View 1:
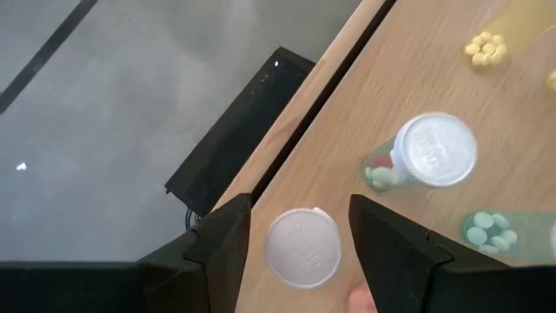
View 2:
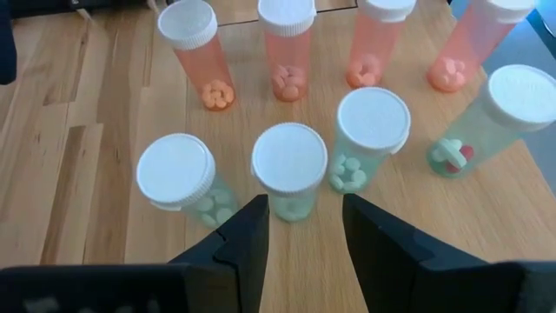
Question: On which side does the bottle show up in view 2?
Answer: Left

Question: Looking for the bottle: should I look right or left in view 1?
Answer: Right

